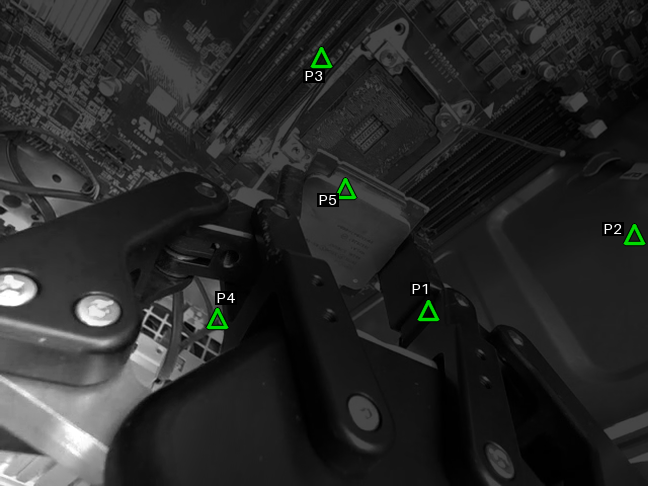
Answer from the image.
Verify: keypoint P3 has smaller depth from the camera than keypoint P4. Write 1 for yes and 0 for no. 1
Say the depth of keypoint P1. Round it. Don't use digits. twelve centimetres
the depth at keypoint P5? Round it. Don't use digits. fourteen centimetres
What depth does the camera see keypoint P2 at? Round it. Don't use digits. eighteen centimetres
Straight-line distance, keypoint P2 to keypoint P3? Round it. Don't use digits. seventeen centimetres
